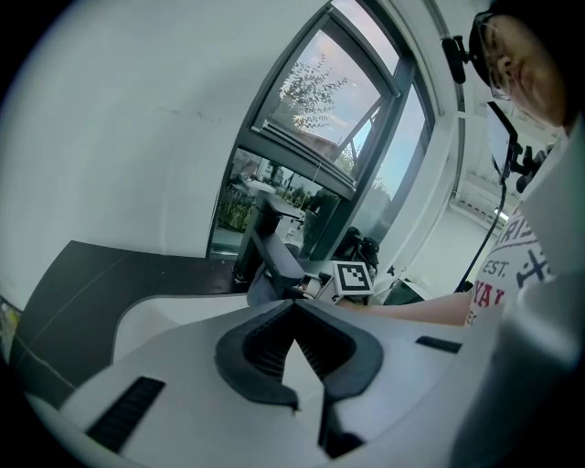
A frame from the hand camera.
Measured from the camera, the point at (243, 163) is 56.6 cm away.
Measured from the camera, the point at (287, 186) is 73.8 cm away.
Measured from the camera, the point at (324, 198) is 91.1 cm away.
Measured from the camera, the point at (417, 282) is 281.8 cm away.
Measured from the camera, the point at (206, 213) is 25.8 cm away.
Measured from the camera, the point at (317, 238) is 107.0 cm away.
